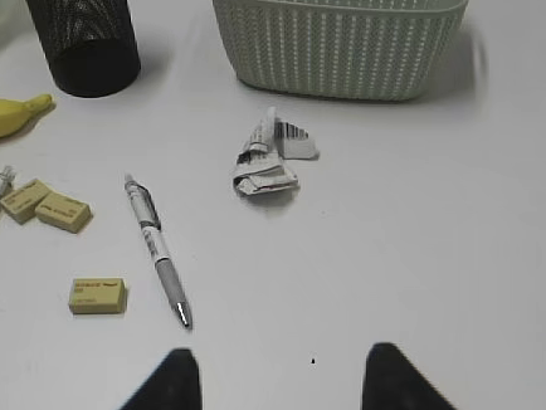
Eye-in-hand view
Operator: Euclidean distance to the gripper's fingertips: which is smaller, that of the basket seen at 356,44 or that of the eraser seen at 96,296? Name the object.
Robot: the eraser
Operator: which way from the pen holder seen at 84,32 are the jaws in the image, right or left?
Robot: right
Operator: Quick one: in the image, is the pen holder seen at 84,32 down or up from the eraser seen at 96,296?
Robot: up
